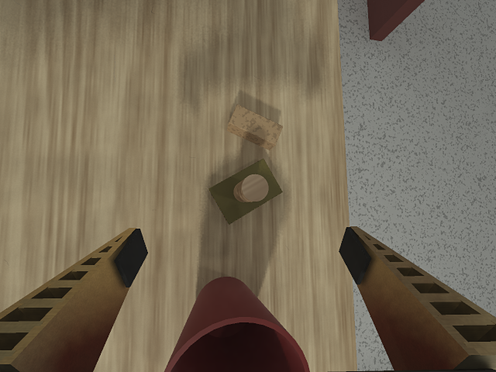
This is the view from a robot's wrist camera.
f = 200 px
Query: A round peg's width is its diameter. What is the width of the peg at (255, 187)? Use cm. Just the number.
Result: 2.1
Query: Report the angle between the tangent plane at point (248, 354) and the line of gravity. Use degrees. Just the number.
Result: 8
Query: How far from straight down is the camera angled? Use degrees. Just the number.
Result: 12
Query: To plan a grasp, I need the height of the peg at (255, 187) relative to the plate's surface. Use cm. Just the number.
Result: 5.8
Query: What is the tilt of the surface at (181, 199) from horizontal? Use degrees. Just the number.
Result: 0
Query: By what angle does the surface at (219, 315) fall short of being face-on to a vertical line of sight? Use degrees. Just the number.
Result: 83
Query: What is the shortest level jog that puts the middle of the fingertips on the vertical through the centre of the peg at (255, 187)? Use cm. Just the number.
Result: 3.6
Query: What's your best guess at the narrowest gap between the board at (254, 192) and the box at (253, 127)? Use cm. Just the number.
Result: 1.6
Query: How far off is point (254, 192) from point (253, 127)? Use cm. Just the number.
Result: 8.7
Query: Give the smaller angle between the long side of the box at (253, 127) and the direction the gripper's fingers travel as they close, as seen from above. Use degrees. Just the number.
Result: 22
